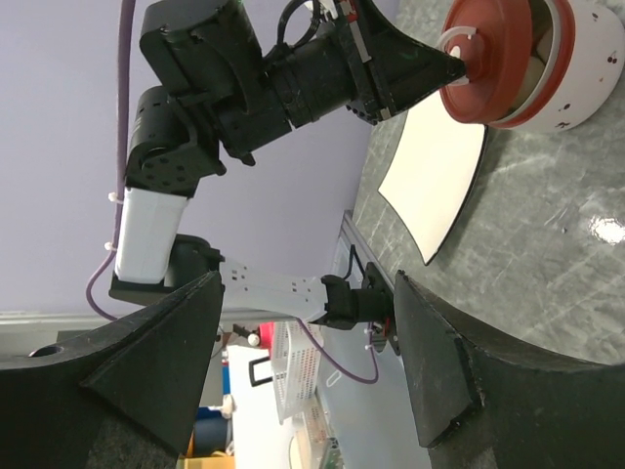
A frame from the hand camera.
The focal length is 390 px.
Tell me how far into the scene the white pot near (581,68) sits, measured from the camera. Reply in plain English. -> It's about 300 mm away.
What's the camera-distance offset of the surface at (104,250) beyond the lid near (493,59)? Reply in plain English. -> My estimate is 530 mm.
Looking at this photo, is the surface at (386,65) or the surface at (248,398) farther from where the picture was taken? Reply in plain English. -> I think the surface at (248,398).
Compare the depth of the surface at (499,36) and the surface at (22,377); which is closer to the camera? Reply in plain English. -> The surface at (22,377), by the look of it.
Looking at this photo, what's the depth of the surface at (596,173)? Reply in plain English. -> Depth: 339 mm.
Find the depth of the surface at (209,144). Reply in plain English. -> Roughly 299 mm.
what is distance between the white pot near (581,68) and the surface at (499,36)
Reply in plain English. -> Around 71 mm.
